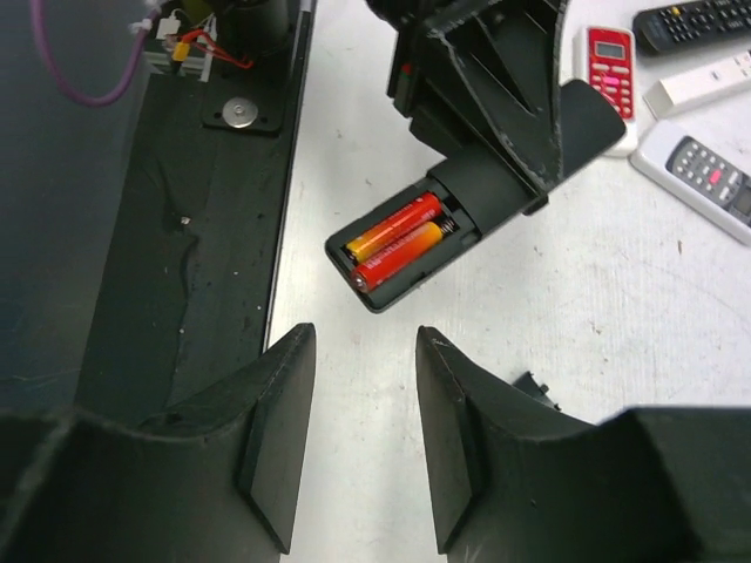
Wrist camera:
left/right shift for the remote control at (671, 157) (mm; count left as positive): -269
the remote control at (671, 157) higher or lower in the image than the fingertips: higher
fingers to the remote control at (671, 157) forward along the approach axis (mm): 264
